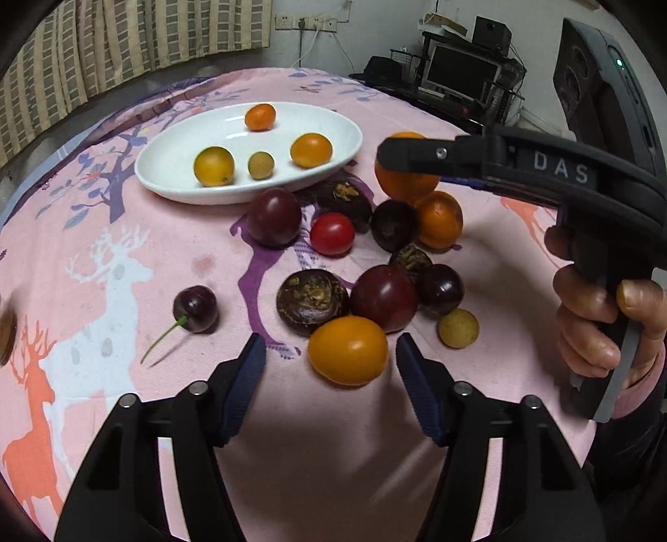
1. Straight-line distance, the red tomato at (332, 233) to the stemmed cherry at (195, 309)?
9.8 centimeters
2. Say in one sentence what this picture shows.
Two black grippers reach over a table where small round fruits lie on a patterned cloth and on a white plate.
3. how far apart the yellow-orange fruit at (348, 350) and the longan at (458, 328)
7.1 centimeters
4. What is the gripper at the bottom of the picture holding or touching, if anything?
Nothing clearly; its open jaws are around an orange oval fruit.
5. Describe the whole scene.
A table is covered with a pink cloth printed with deer and trees, and it holds a pile of small fruits in orange, red, dark purple and green. A white plate behind the pile has a few more fruits on it, and a hand on the right holds a second black gripper. In the background are a checked curtain, a white wall and a dark stand with a screen and a speaker.
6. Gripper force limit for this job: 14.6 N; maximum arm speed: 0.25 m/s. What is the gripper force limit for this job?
The gripper force limit is 14.6 N.
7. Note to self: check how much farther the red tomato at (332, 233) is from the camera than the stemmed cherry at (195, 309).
4.3 centimeters
